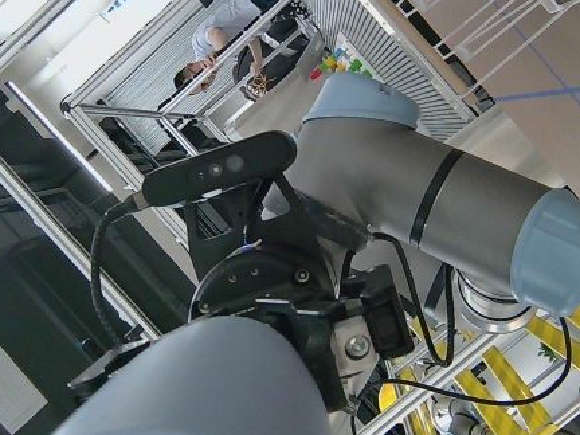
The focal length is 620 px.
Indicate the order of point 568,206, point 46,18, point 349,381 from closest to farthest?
point 349,381 → point 568,206 → point 46,18

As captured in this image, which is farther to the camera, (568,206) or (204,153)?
(568,206)

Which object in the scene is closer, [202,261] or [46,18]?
[202,261]

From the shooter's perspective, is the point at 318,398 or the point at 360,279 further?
the point at 360,279

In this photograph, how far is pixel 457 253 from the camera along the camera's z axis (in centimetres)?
41.4

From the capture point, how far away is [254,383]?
6.10 inches

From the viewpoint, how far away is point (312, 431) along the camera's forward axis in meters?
0.154

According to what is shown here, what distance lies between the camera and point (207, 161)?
1.100 ft

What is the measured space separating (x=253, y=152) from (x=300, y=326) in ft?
0.363

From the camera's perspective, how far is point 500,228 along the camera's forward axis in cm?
39.3

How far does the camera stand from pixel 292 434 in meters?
0.144

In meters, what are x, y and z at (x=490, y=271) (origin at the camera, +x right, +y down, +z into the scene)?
(0.131, 0.035, 0.408)

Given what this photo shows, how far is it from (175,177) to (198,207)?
3.1 centimetres

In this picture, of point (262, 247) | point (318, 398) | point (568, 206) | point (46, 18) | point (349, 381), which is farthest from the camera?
point (46, 18)

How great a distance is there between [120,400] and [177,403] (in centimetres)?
1.3

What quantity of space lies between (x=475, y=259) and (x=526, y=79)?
2.449 ft

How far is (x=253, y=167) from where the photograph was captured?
1.092 feet

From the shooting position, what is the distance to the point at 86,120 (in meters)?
2.054

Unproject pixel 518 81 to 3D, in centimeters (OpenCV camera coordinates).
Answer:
(40.5, -24.1, 108.5)

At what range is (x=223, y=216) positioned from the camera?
1.186 ft

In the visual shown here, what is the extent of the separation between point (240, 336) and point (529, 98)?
106.2 cm

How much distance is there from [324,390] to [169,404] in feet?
0.424

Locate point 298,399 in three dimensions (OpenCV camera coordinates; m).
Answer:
(0.002, 0.047, 0.162)
